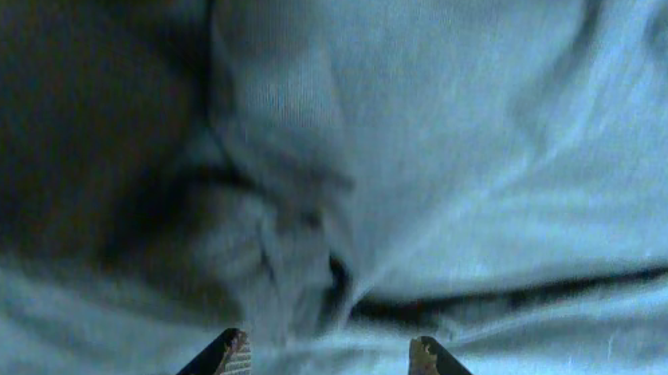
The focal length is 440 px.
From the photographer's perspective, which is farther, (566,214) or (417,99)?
(566,214)

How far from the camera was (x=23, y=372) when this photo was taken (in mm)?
175

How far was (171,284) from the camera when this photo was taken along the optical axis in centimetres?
16.4

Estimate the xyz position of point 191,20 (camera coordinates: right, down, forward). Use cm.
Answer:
(-4.1, -4.7, 12.4)

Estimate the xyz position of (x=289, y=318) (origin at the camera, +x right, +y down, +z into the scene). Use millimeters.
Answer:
(-19, 55, 181)

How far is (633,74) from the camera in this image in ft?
0.495

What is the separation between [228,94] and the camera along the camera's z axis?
0.442 feet

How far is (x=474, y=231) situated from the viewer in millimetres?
173

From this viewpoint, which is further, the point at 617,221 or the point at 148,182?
the point at 617,221

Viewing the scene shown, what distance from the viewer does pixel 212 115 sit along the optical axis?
5.41 inches

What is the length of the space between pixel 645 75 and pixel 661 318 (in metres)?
0.136

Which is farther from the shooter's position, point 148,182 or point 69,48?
point 148,182

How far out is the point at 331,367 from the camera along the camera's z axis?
0.652ft

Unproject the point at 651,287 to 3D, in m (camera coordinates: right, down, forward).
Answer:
(0.151, 0.048, 0.205)

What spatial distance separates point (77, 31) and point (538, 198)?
0.546 feet

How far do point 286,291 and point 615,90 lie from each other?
142mm

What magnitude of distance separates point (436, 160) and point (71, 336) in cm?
15.7

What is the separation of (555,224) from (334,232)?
9.2cm

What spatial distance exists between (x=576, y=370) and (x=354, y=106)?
18.9 cm

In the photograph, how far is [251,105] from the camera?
5.41 inches

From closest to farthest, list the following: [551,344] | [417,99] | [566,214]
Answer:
[417,99] < [566,214] < [551,344]

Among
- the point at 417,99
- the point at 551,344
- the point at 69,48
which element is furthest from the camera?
the point at 551,344

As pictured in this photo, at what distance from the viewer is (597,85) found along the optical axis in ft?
0.494
